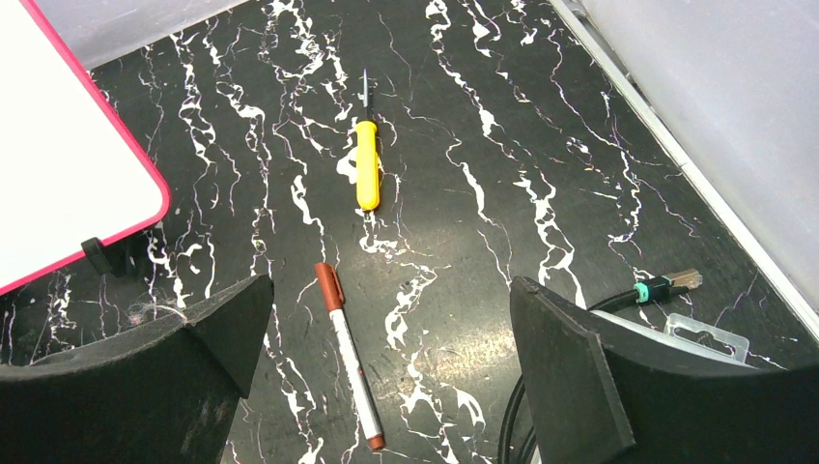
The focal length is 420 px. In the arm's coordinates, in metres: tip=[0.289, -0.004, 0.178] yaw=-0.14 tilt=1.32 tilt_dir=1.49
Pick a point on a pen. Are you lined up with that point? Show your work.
Pen: pixel (325, 271)
Where the gripper would land, going straight down: (448, 358)
Offset right in the image ≈ -0.090 m
Offset up in the image ≈ 0.068 m
Image right, in the arm's axes = (cos(yaw), sin(yaw)) = (cos(-0.14), sin(-0.14)) = (0.990, -0.140)
Image up, in the arm's axes = (-sin(yaw), cos(yaw)) = (0.140, 0.990)
Move = offset right * image right + offset up * image up = -0.090 * (0.990, -0.140) + 0.068 * (0.140, 0.990) = (-0.080, 0.080) m
Goal = tip + move = (0.289, -0.004) + (-0.080, 0.080) = (0.209, 0.076) m
Distance to move = sqrt((-0.080)^2 + 0.080^2) = 0.113 m
Lined up (within 0.02 m)? 0.113 >= 0.02, so no
